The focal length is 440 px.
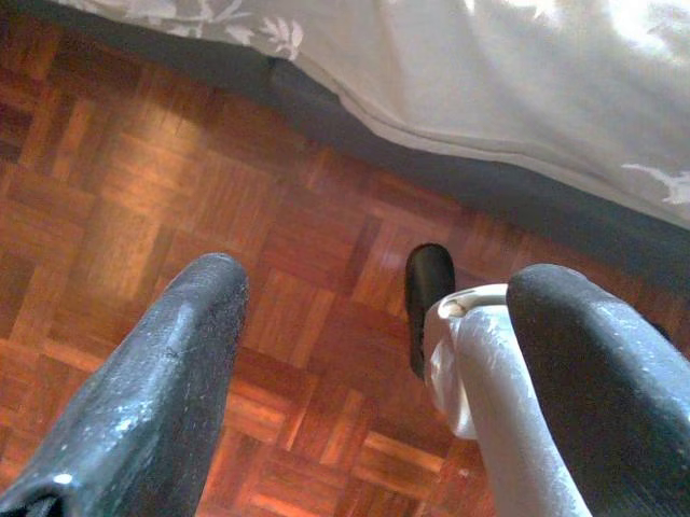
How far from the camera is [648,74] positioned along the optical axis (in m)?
0.242

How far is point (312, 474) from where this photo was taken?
705 millimetres

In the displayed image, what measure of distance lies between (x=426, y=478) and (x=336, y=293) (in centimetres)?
33.6

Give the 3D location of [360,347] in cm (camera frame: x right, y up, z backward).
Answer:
(2.3, -14.4, -69.0)

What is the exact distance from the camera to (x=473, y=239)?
0.677 meters

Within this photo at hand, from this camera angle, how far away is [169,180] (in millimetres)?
684

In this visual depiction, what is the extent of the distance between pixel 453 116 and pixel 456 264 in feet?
1.289

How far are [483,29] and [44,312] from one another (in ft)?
2.471

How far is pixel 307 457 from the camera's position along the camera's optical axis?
27.67 inches

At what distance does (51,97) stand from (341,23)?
0.619 metres

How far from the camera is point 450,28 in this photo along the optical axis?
0.256 m

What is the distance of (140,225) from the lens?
2.256 ft

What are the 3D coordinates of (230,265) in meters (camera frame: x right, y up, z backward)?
(-0.025, -0.002, -0.094)

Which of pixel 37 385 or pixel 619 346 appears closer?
pixel 619 346

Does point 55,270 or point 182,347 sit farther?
point 55,270

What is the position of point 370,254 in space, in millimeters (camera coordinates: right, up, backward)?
(38, 3, -682)

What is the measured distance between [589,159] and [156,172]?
603mm

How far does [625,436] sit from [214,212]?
2.214ft

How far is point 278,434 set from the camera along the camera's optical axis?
702mm

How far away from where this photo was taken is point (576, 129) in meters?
0.294

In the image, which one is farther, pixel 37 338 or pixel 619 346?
pixel 37 338
